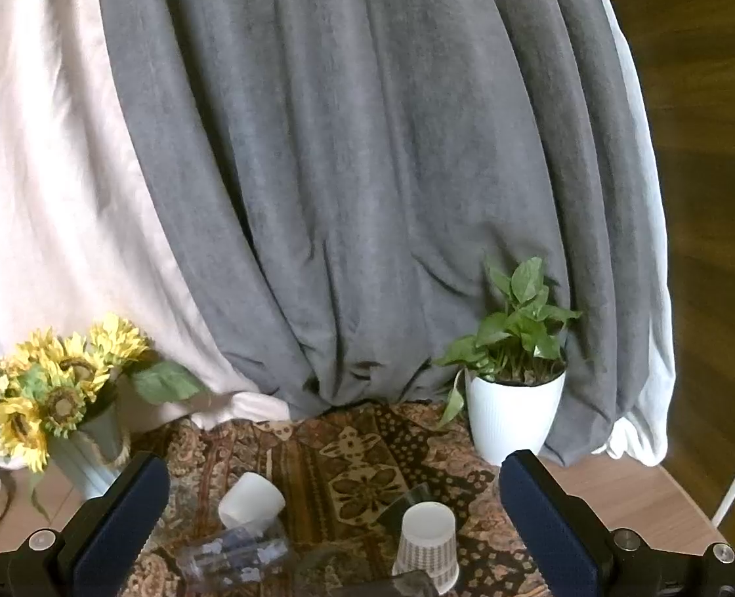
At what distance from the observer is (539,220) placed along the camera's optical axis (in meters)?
0.463

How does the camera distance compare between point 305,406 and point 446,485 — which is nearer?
point 446,485

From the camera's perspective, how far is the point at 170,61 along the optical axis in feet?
1.250

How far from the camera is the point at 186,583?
1.137 feet

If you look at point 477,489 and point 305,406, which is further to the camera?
point 305,406

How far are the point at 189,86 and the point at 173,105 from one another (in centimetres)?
3.0

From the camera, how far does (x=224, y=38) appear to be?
391 millimetres

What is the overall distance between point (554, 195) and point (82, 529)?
1.723 feet

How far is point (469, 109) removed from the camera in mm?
438

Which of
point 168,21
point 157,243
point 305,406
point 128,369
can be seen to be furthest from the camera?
point 305,406

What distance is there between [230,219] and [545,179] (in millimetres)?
388

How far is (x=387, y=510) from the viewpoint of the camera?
40.4 cm

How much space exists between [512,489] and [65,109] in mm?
612

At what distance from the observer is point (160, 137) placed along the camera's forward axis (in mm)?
446

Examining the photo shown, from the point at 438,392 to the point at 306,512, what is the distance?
282 millimetres

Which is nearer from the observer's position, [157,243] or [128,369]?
[128,369]

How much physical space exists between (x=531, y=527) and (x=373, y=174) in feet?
1.379

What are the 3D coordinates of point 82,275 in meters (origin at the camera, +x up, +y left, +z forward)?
(0.044, 0.418, 0.490)

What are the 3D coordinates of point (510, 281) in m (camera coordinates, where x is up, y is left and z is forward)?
(0.023, -0.181, 0.491)

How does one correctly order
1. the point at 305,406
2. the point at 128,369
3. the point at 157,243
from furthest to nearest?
the point at 305,406
the point at 157,243
the point at 128,369

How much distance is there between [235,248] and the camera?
0.481 metres

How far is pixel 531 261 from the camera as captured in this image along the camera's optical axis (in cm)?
48.6

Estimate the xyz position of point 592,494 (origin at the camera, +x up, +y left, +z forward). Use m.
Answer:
(-0.252, -0.311, 0.437)
